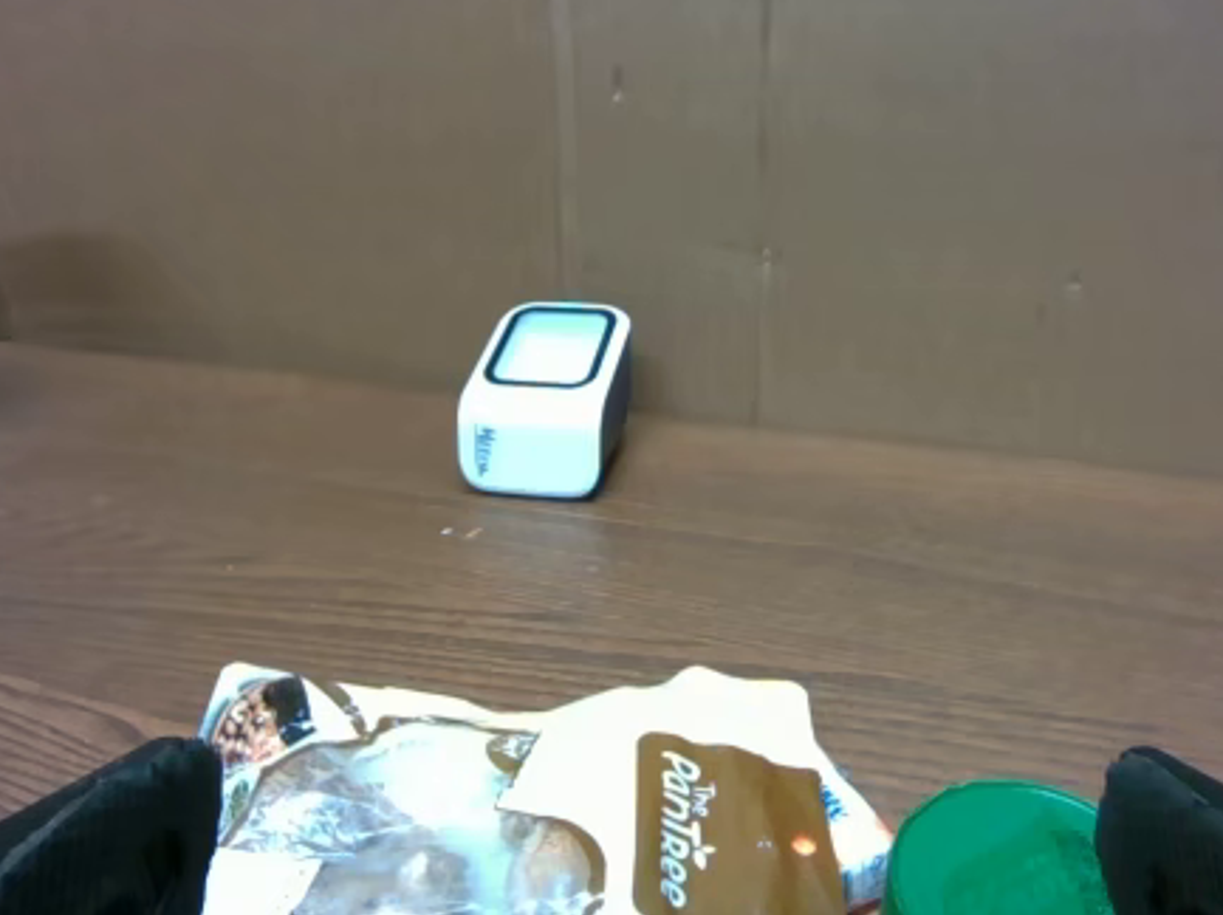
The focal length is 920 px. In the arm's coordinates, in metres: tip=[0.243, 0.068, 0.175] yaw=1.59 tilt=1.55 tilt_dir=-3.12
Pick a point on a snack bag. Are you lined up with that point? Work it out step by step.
Snack bag: pixel (625, 828)
Going straight down, the gripper lands: below the image
Error right in the image ≈ -0.016 m
Error up in the image ≈ 0.129 m
Image right, in the arm's axes = (cos(yaw), sin(yaw)) = (cos(1.59), sin(1.59)) = (-0.019, 1.000)
Image up, in the arm's axes = (-sin(yaw), cos(yaw)) = (-1.000, -0.019)
Move = error right · image right + error up · image up = -0.016 · (-0.019, 1.000) + 0.129 · (-1.000, -0.019) = (-0.129, -0.018) m
Goal = tip + move = (0.243, 0.068) + (-0.129, -0.018) = (0.114, 0.050) m
Length of the move = √((-0.129)² + (-0.018)²) = 0.130 m
Lined up (within 0.02 m)? 0.130 ≥ 0.02, so no
